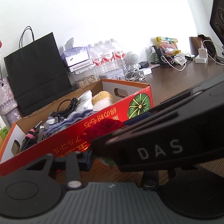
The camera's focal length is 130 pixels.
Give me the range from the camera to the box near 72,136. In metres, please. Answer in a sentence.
Along the camera's viewing axis, the box near 72,136 is 0.186 metres out.
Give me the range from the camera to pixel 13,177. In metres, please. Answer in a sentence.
Along the camera's viewing axis, pixel 13,177 is 0.051 metres out.
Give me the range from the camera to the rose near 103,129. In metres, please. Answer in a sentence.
Along the camera's viewing axis, the rose near 103,129 is 0.131 metres out.
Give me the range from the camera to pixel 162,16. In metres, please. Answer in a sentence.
Along the camera's viewing axis, pixel 162,16 is 0.701 metres out.
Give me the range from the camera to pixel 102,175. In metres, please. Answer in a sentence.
Along the camera's viewing axis, pixel 102,175 is 0.171 metres out.
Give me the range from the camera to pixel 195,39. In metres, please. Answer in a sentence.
Along the camera's viewing axis, pixel 195,39 is 0.856 metres out.
